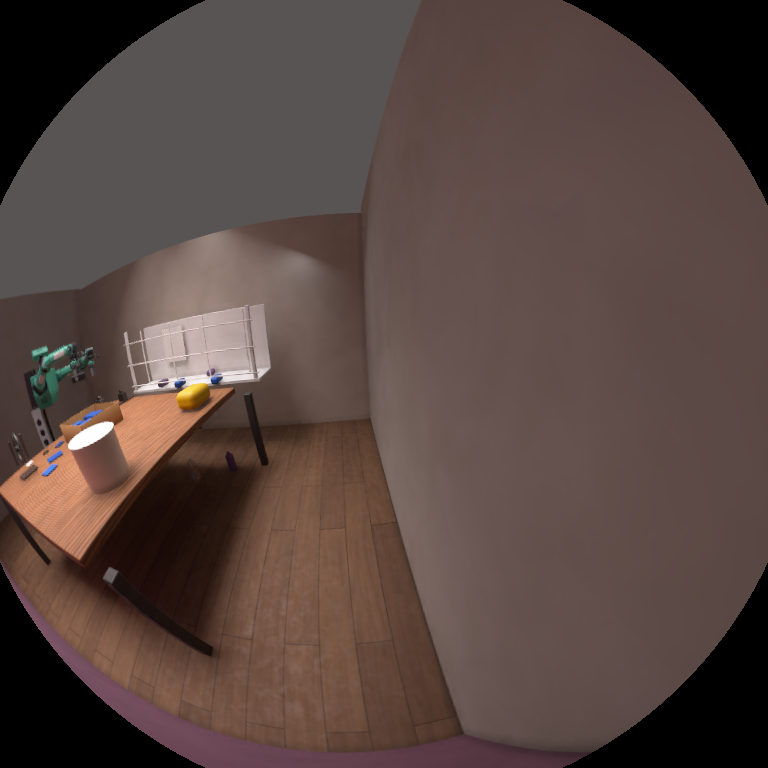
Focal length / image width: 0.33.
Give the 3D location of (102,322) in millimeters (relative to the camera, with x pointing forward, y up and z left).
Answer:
(1881, 848, 3880)

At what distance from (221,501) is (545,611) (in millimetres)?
2030

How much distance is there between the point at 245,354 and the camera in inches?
88.11

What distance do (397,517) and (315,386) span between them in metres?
1.692

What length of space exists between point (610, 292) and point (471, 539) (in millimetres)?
499

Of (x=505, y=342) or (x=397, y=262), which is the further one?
(x=397, y=262)

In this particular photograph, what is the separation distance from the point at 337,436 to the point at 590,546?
2.470 meters

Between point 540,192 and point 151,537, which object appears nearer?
point 540,192

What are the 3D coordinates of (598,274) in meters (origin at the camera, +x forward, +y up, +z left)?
(0.154, 0.096, -0.189)

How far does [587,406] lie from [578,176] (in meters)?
0.225

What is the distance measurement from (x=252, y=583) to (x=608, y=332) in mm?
1609

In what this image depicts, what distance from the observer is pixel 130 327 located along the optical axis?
2033 millimetres

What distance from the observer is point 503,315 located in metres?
0.319

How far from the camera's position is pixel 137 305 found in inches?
78.08

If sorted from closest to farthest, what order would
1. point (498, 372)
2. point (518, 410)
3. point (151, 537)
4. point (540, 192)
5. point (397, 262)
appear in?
point (540, 192), point (518, 410), point (498, 372), point (397, 262), point (151, 537)

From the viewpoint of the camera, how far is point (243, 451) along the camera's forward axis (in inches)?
86.25

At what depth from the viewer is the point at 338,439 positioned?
244.9 centimetres

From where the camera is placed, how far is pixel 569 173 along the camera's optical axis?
0.140m

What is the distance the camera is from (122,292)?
6.125 feet

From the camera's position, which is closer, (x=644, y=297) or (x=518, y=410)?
(x=644, y=297)

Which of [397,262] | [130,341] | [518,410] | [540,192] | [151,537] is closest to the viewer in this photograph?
[540,192]

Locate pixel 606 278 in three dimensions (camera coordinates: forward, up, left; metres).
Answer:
(0.146, 0.090, -0.190)

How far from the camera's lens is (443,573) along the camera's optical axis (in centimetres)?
60.6
